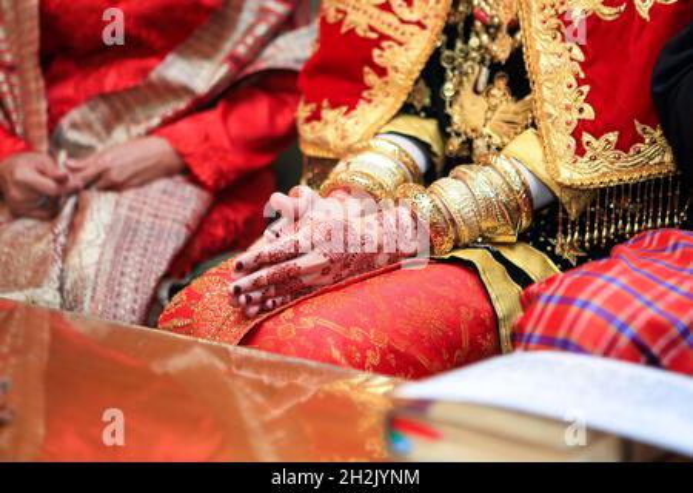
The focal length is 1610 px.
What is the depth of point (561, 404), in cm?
101.6
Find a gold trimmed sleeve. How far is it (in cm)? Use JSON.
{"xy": [541, 171], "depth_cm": 146.3}
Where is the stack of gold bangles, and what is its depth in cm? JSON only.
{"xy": [473, 204], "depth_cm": 145.2}
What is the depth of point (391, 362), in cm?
136.6
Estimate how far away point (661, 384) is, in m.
1.046
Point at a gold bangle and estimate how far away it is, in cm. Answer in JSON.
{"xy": [516, 187], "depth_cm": 146.3}
